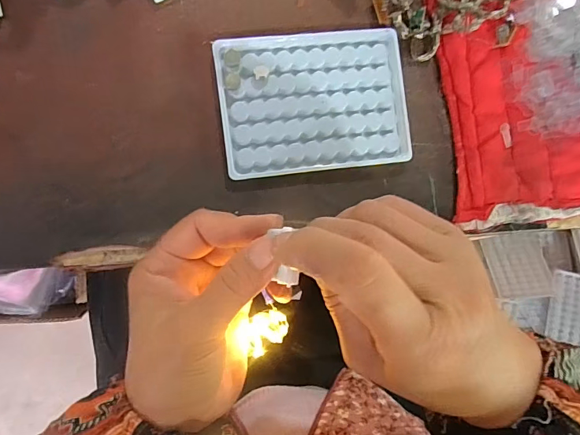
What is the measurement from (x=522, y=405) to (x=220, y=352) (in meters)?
0.15

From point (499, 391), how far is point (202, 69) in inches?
10.14

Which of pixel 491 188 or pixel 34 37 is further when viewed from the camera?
pixel 491 188

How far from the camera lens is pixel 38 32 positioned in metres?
0.28

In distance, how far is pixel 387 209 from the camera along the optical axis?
0.613 ft

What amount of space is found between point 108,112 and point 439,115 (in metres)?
0.23

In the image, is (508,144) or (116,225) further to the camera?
(508,144)

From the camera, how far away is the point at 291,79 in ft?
1.00

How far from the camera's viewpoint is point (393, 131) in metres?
0.32

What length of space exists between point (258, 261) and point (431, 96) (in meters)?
0.21

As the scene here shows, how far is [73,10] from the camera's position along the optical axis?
0.942 feet

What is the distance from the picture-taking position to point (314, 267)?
156 millimetres

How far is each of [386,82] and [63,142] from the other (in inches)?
8.88

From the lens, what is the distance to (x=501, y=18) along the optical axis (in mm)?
331

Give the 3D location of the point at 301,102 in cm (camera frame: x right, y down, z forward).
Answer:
(0.7, -7.8, 30.5)

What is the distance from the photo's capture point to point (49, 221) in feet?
0.88

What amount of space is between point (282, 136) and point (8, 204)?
0.607ft

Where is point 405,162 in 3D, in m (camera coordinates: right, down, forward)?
(0.081, -0.038, 0.314)

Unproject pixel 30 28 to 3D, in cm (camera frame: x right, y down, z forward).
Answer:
(-17.1, -12.3, 28.1)

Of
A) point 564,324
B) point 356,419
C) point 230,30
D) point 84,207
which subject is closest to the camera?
point 84,207

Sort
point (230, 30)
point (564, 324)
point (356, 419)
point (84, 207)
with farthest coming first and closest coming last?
1. point (564, 324)
2. point (356, 419)
3. point (230, 30)
4. point (84, 207)

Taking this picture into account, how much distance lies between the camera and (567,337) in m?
0.71

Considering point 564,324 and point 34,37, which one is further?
point 564,324
